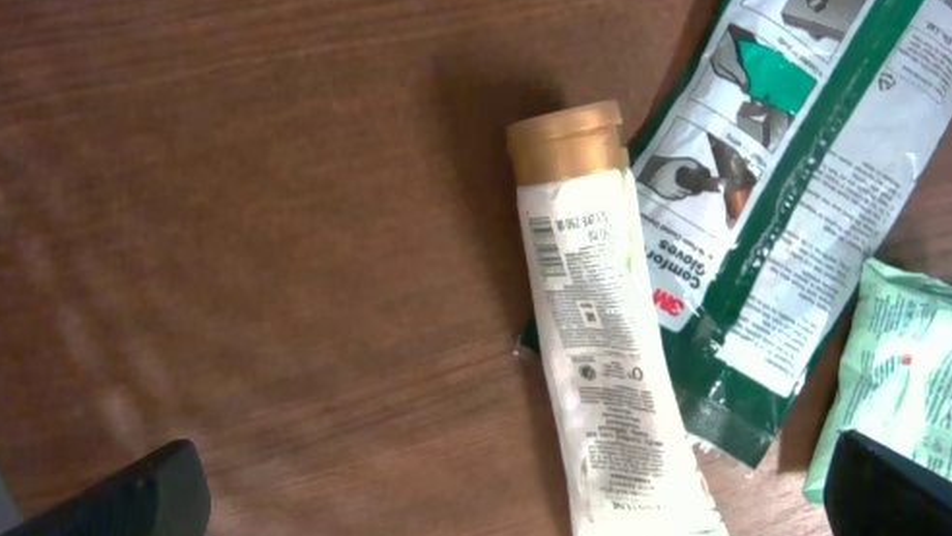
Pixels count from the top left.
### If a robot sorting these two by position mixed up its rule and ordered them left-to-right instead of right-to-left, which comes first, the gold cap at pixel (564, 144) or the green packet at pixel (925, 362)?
The gold cap.

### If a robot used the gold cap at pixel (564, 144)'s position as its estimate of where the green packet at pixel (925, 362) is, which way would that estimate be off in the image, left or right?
Left.

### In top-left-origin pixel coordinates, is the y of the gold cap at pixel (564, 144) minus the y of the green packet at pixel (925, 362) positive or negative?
Negative.

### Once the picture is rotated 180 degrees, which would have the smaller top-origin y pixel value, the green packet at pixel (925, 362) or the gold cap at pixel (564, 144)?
The green packet.

